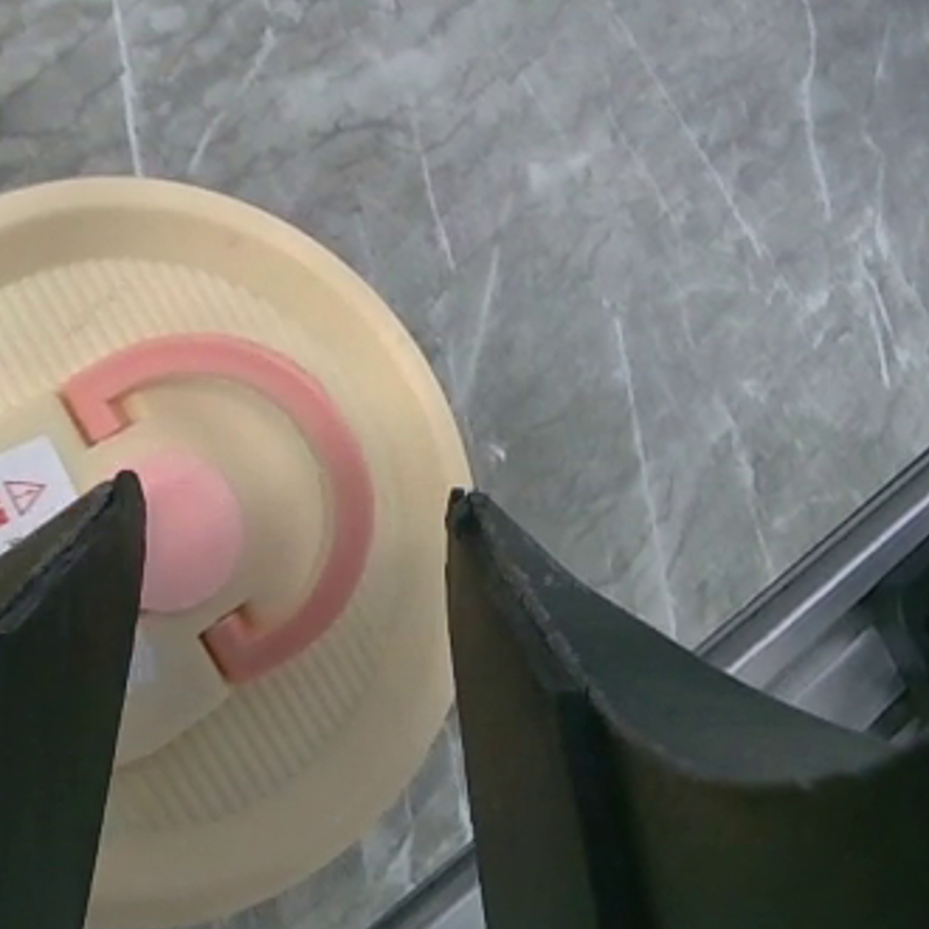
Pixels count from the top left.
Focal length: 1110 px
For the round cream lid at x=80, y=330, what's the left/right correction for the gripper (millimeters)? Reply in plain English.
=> Approximately 38 mm left.
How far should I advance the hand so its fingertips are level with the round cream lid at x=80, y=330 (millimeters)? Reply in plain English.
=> 42 mm along the approach axis.
